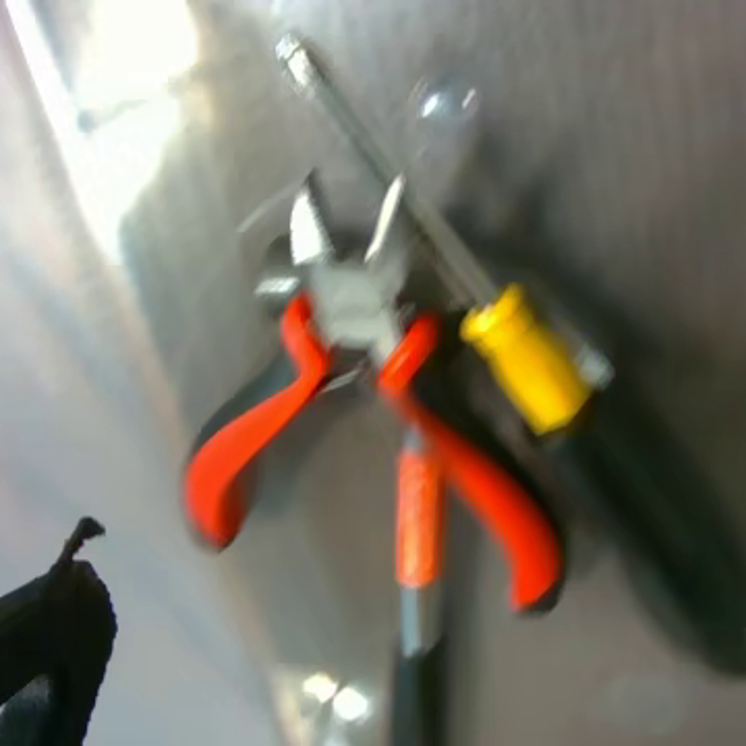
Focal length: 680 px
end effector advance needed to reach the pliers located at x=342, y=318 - 0.03 m
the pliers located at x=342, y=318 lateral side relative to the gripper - left
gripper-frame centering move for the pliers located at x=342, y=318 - 0.01 m to the left; 0.03 m up
